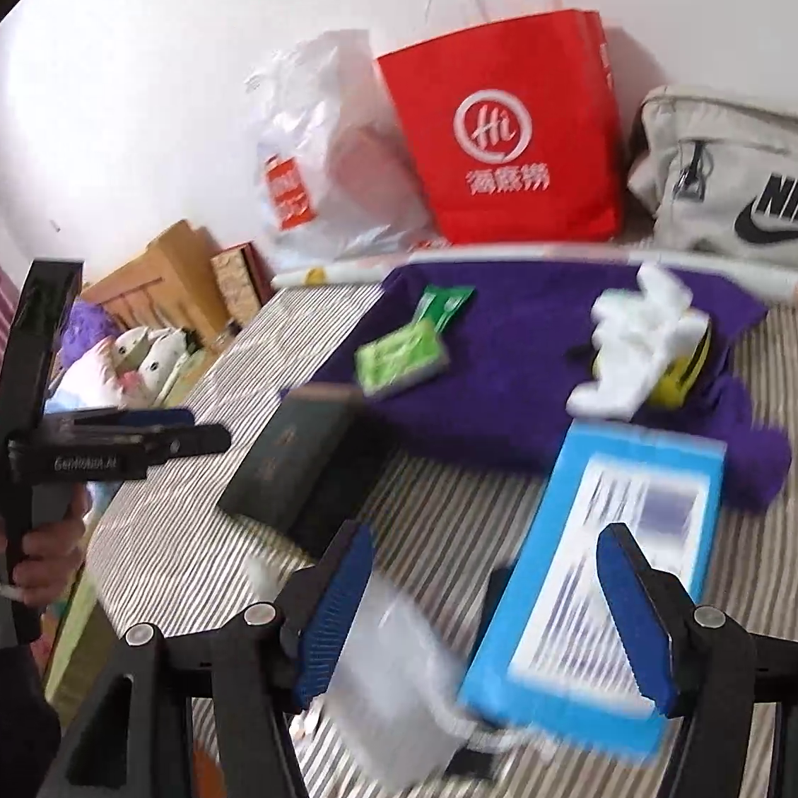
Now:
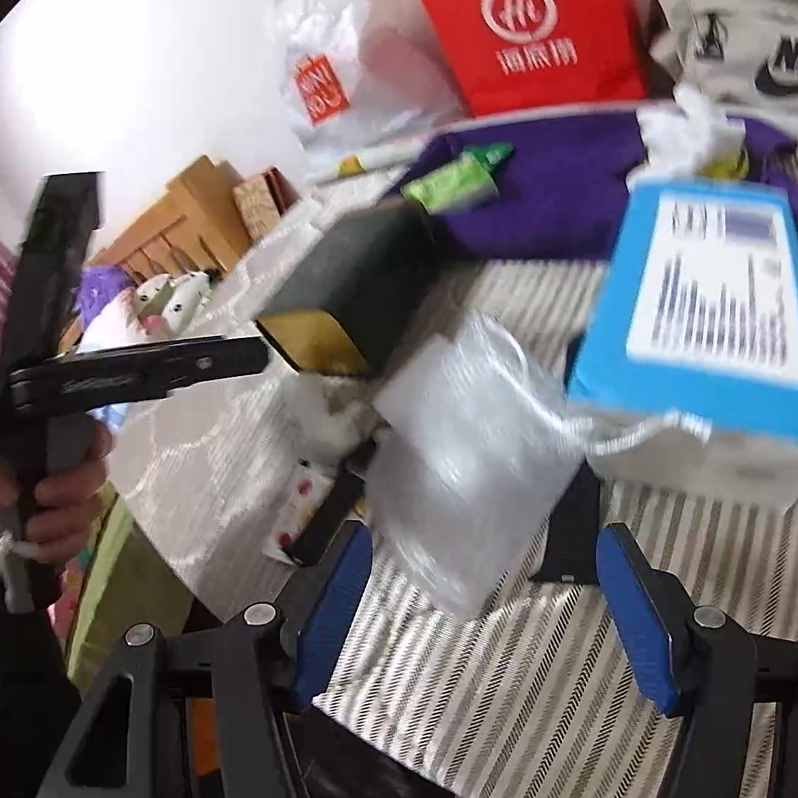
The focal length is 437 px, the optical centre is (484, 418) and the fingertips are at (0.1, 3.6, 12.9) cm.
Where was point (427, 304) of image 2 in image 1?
[372, 500]
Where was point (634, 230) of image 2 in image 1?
[554, 500]
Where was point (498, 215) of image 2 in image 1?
[445, 396]
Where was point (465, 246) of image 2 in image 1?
[410, 435]
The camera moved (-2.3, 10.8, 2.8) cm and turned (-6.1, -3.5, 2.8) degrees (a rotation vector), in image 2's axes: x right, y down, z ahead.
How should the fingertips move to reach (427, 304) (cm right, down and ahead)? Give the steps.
Match in image 1: (372, 500)
Lens distortion: small
With the camera's turn undone = (372, 500) rotated by (6.1, 3.5, -2.8) degrees = (404, 456)
Shift in y = 456 − 304 = 152 px
Pixels from centre = 456 − 418 = 38 px
Depth = (focal length × move down − pixels from centre × move ahead) ÷ shift = (437 × 10.8 − 38 × 2.8) ÷ 152 = (4719.6 − 106.4) ÷ 152 = 4613.2 ÷ 152 = 30.3 cm
Right of the camera ≈ -4.1 cm
Down from the camera ≈ -8.1 cm
Offset = (right, down, depth) − fingertips = (-4.1, -8.1, 30.3) − (0.1, 3.6, 12.9) = (-4.2, -11.7, 17.4) cm
Is that point where the fingertips would close? no
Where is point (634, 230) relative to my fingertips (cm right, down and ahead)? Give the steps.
Match in image 1: (554, 500)
Lens distortion: too large to triangulate
Depth by eye ≈ 18.0 cm
Right of the camera ≈ 6.9 cm
Down from the camera ≈ -8.6 cm
Offset = (right, down, depth) − fingertips = (6.9, -8.6, 18.0) − (0.1, 3.6, 12.9) = (6.8, -12.2, 5.1) cm
Is that point where the fingertips would close? no
